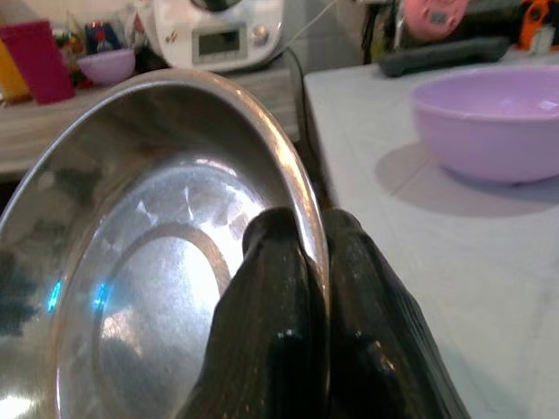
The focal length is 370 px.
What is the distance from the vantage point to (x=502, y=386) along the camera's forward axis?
15.0cm

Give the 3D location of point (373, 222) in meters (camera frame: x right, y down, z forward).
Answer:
(0.067, 0.009, 0.264)

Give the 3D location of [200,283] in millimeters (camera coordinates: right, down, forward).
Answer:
(-28, 26, 132)

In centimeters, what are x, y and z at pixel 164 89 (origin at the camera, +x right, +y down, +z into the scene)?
(-3.7, -3.9, 12.0)

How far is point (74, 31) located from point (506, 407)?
119.6 centimetres

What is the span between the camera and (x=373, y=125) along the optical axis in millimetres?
440

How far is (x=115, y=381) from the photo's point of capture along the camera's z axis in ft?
0.465

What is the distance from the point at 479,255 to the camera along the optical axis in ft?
0.720

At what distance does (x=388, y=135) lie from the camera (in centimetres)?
40.4

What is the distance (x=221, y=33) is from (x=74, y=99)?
1.205 ft

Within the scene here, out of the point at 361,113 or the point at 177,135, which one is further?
the point at 361,113

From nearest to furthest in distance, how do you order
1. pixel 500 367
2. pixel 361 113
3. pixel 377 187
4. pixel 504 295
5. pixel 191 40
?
pixel 500 367 → pixel 504 295 → pixel 377 187 → pixel 361 113 → pixel 191 40

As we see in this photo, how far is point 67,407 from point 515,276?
0.734 feet

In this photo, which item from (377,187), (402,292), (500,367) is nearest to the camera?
(402,292)

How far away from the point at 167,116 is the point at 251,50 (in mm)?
708

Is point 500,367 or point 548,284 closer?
point 500,367

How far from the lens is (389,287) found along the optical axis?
65 mm

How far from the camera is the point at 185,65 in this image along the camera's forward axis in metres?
0.795

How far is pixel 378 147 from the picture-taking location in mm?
380

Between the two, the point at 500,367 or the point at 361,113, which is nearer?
the point at 500,367

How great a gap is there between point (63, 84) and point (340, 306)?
38.25 inches

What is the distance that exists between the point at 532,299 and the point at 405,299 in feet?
0.538

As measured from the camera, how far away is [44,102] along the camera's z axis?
0.841m
